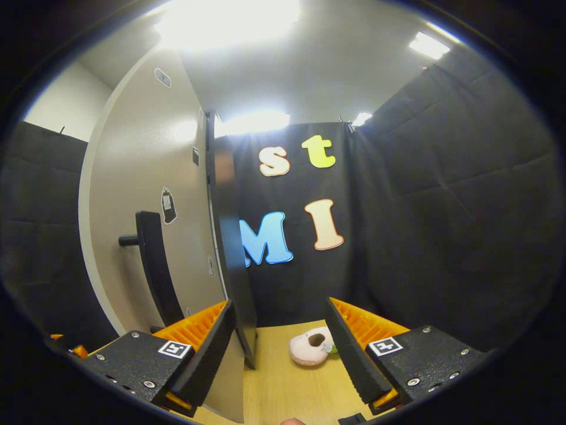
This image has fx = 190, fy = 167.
[request] What's the difference between how far the spot at (x=347, y=125) is and how far the spot at (x=209, y=141) is from the camera? Answer in cm. Tell me briefly.
[reply] Around 80.1 cm, I think.
[request] What's the difference between how far the spot at (x=293, y=159) is and how far the spot at (x=398, y=233) is from the camera? Answer in cm. Tell me briefly.
[reply] Around 33.3 cm, I think.
[request] What's the difference between how far the spot at (x=301, y=290) is and how far the spot at (x=145, y=195) is from the camera? Answer in cm. Tell me briefly.
[reply] Around 76.3 cm, I think.
[request] Camera-to-spot at (x=379, y=278) range? Answer in cm. Tell me briefly.
[reply] Somewhere near 84.8 cm.
[request] How far are the spot at (x=379, y=278) and the spot at (x=293, y=159) from each other? Answer in cm. Tell me briefly.
[reply] Roughly 92.5 cm in a straight line.
[request] What's the 3D distance the spot at (x=347, y=125) to the spot at (x=145, y=195)? Answer in cm. Tell me briefly.
[reply] Approximately 144.0 cm.
